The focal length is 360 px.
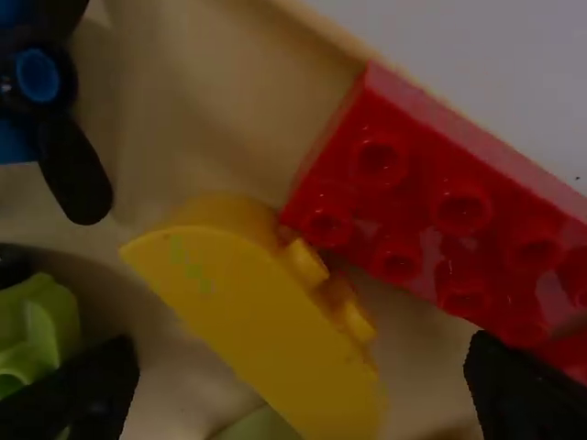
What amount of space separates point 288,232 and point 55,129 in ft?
0.185

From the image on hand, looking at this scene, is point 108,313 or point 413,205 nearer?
point 413,205

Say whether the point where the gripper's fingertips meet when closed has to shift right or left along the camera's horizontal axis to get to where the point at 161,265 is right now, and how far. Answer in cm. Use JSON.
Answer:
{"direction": "left", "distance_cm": 2.9}

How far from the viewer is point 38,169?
0.292 ft

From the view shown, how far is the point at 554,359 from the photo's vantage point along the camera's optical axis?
0.298 feet

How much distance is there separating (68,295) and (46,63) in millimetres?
56

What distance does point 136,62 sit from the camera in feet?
0.274

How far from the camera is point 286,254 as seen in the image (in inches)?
2.99

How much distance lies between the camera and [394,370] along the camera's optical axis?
108 millimetres

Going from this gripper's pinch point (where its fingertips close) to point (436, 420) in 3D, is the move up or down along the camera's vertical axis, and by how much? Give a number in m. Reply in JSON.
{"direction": "down", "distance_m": 0.029}

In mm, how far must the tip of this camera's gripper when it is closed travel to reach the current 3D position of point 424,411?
49

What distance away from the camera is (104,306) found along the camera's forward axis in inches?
3.90

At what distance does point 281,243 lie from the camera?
0.079 meters

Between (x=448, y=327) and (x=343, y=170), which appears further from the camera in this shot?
(x=448, y=327)

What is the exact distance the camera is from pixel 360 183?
7.2cm

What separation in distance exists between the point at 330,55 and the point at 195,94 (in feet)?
0.110

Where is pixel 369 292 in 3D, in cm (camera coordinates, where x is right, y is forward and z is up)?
(1.9, 10.0, -1.9)

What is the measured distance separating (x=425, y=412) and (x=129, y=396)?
0.088 m

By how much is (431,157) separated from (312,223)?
0.027 metres

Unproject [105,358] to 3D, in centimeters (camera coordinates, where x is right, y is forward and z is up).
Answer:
(-4.5, 8.1, -3.1)

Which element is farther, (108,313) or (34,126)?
(108,313)

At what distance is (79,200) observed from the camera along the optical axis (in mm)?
86

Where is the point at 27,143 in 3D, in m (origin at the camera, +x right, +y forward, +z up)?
(-0.059, 0.076, 0.017)

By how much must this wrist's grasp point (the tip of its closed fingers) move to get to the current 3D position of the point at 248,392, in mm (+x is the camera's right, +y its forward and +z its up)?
(-17, 13, -17)
